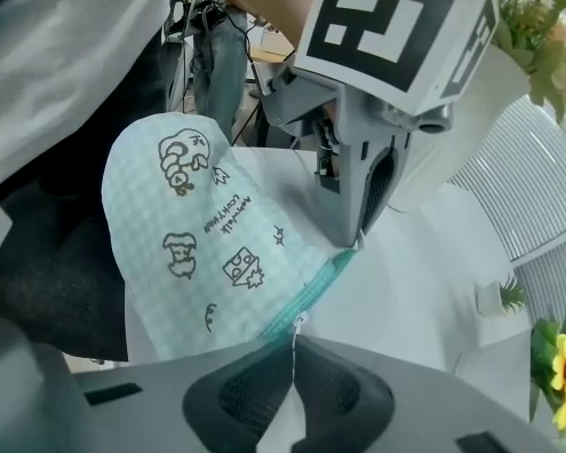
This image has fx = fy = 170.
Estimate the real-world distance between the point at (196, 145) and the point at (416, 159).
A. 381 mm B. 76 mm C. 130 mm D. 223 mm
D. 223 mm
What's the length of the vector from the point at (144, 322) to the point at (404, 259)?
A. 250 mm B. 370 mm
A. 250 mm
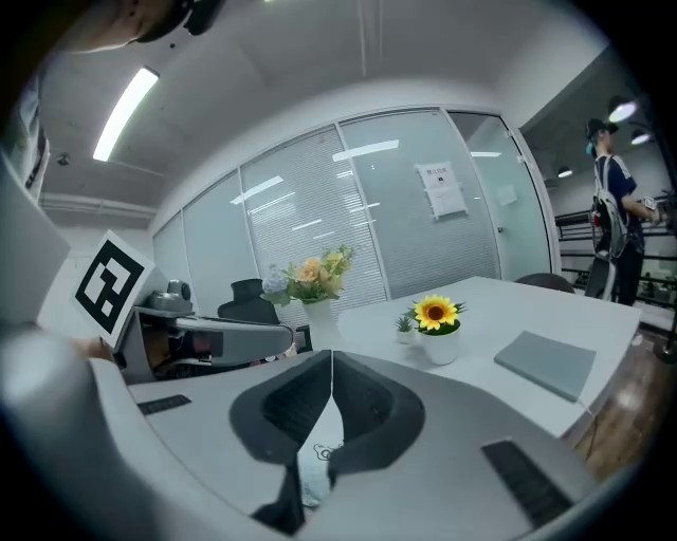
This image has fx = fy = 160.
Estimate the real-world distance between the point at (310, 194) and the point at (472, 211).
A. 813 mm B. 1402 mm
B. 1402 mm
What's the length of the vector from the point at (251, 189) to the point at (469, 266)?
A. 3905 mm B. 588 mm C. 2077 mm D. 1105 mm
C. 2077 mm
